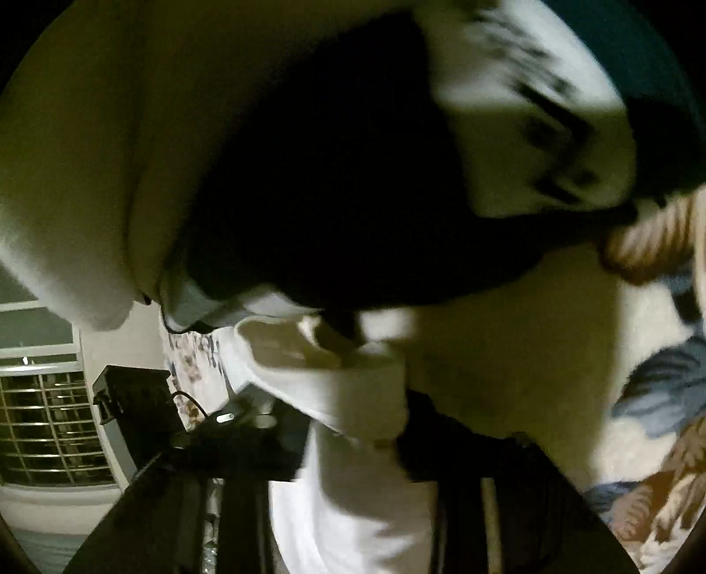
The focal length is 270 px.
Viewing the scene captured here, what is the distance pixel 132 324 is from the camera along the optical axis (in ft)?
3.341

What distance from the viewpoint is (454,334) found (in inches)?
4.30

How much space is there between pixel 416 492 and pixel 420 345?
6.9 cm

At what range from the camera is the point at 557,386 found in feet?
0.251

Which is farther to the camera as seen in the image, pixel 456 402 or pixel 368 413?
pixel 456 402

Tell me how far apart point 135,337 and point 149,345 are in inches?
3.52

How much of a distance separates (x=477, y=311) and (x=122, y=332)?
4.881 ft

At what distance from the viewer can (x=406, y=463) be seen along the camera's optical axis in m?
0.068

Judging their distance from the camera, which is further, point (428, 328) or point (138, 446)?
point (138, 446)

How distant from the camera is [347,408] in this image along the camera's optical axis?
75 mm

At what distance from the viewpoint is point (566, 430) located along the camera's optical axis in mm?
71

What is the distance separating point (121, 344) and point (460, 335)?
1492 millimetres

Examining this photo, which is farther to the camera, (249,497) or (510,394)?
(510,394)

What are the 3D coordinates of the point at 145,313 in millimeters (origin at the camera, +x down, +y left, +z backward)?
(67, 999, -1048)

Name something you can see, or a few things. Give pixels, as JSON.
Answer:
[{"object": "dark green cloth", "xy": [640, 66]}, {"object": "white garment", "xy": [353, 508]}, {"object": "window grille", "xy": [44, 424]}]

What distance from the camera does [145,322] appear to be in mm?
1050

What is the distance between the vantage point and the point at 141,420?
0.719ft

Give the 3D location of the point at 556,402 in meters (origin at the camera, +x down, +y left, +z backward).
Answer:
(0.040, -0.079, -0.076)
